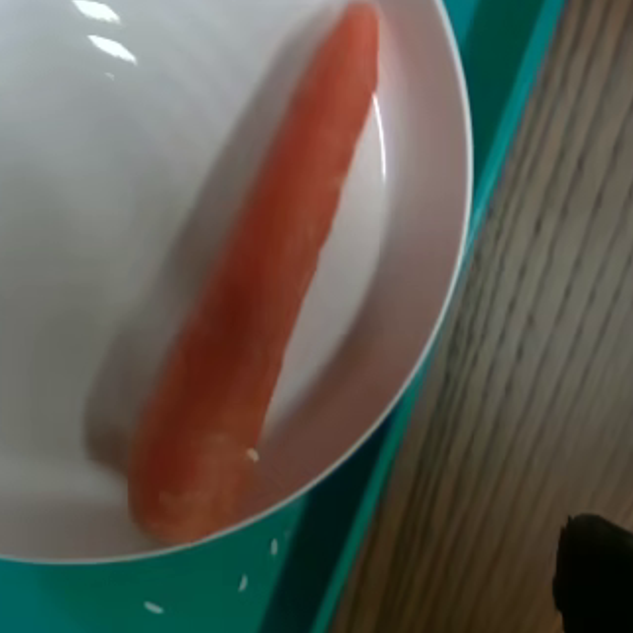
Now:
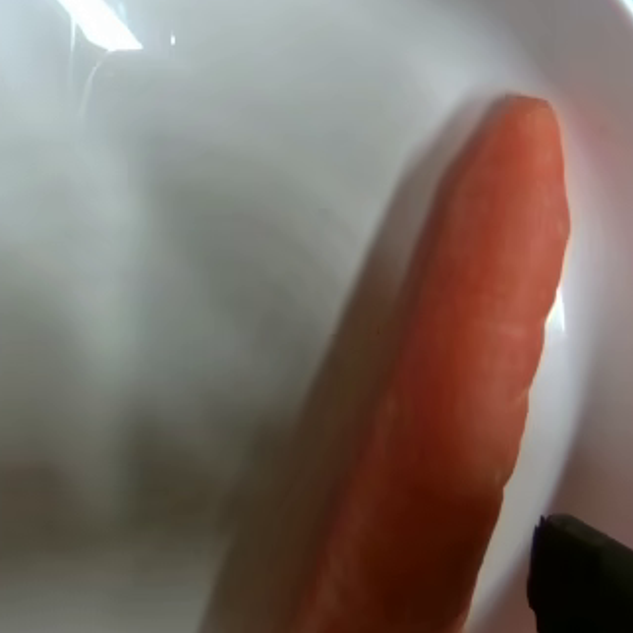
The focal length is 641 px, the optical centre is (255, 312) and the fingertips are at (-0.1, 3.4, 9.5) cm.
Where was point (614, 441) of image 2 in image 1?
[405, 241]
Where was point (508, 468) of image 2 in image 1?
[323, 231]
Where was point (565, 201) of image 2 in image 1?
[379, 64]
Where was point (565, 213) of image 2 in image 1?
[375, 73]
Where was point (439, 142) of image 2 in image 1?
[309, 26]
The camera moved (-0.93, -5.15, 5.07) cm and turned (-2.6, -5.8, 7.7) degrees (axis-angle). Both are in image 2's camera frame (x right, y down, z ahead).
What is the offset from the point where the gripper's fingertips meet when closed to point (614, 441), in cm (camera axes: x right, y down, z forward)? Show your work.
Same point in image 1: (405, 241)
Lens distortion: small
Without the rotation = (405, 241) rotated by (2.6, 5.8, -7.7) degrees = (463, 184)
Shift in y = 184 − 441 = -257 px
Pixels from centre = 184 − 312 = -128 px
Depth = (focal length × move down − pixels from centre × move ahead) / shift = (641 × (-5.15) − (-128) × 5.07) / (-257) = (-3301.15 − (-648.96)) / (-257) = -2652.19 / (-257) = 10.3 cm
Right of the camera = (x − centre x) × depth / focal length = (614 − 255) × 10.3 / 641 = 5.8 cm
Down from the camera = (y − centre y) × depth / focal length = (441 − 312) × 10.3 / 641 = 2.1 cm
From the fingertips = (right, down, depth) − fingertips = (5.8, 2.1, 10.3) − (-0.1, 3.4, 9.5) = (5.9, -1.3, 0.8) cm
Is that point where the fingertips would close? no
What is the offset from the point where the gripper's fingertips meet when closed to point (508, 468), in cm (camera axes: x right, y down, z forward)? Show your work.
Same point in image 1: (323, 231)
Lens distortion: small
Without the rotation = (323, 231) rotated by (2.6, 5.8, -7.7) degrees = (376, 187)
Shift in y = 187 − 468 = -281 px
Pixels from centre = 187 − 312 = -125 px
Depth = (focal length × move down − pixels from centre × move ahead) / shift = (641 × (-5.15) − (-125) × 5.07) / (-281) = (-3301.15 − (-633.75)) / (-281) = -2667.4 / (-281) = 9.5 cm
Right of the camera = (x − centre x) × depth / focal length = (508 − 255) × 9.5 / 641 = 3.7 cm
Down from the camera = (y − centre y) × depth / focal length = (468 − 312) × 9.5 / 641 = 2.3 cm
From the fingertips = (right, down, depth) − fingertips = (3.7, 2.3, 9.5) − (-0.1, 3.4, 9.5) = (3.8, -1.1, 0.0) cm
Is that point where the fingertips would close? maybe
